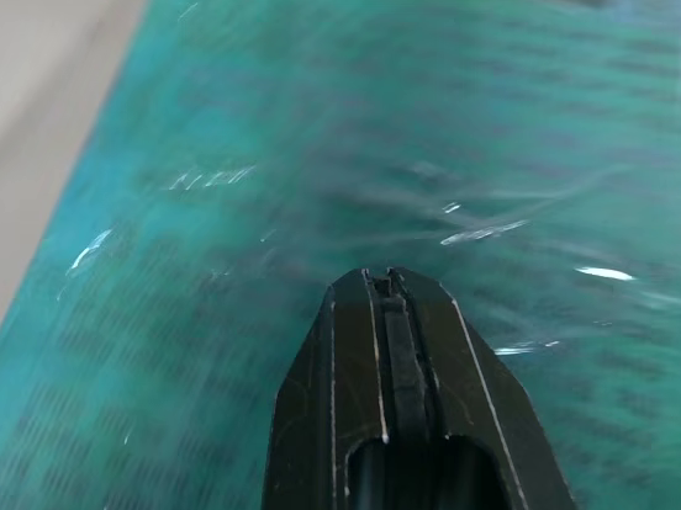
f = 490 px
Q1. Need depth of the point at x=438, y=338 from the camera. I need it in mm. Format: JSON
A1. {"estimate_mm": 69}

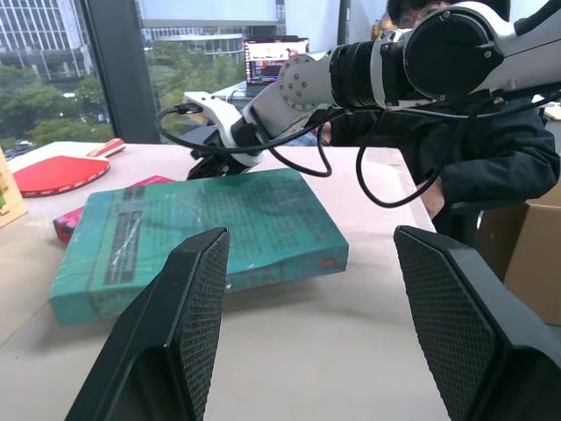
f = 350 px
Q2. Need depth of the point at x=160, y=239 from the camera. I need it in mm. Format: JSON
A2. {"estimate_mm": 309}

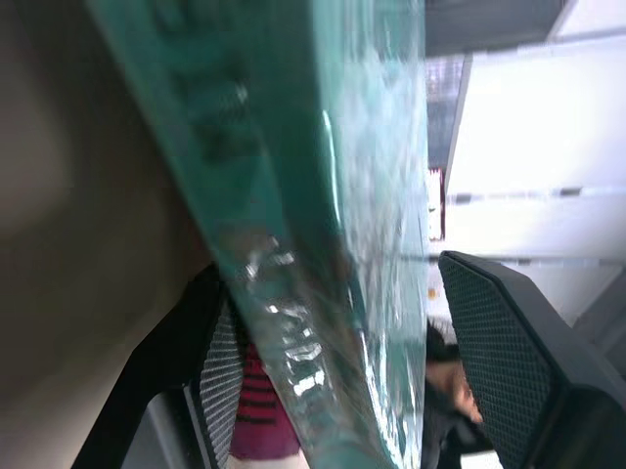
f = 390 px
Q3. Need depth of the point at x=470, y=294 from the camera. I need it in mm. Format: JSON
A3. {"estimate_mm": 88}

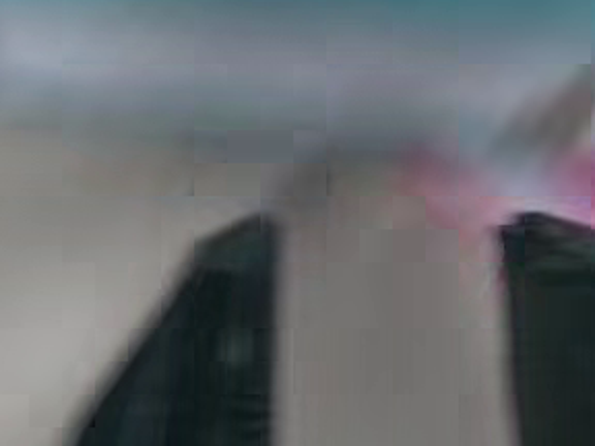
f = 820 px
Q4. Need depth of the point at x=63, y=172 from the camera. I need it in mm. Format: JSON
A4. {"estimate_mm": 126}

